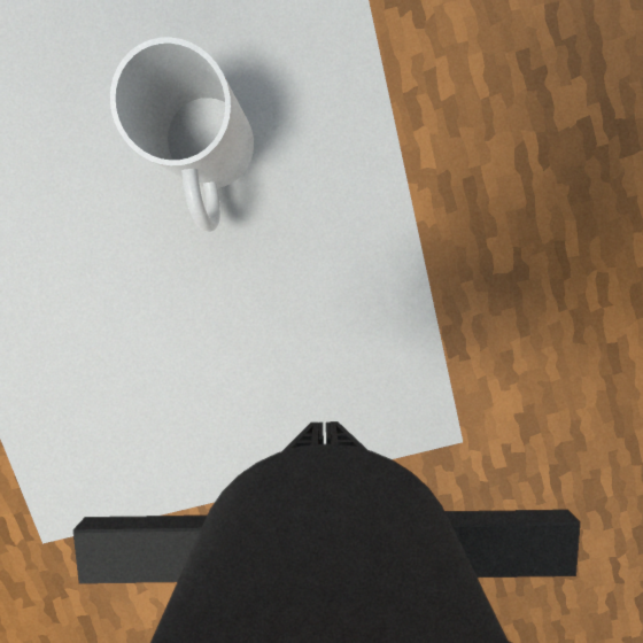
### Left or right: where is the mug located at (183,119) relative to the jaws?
left

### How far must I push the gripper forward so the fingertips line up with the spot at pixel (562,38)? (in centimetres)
19.0 cm

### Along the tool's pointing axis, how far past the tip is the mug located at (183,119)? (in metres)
0.184 m

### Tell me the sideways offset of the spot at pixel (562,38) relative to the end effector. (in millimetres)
right 181 mm

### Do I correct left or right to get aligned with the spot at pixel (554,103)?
right

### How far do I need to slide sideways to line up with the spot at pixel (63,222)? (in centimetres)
left 20.8 cm

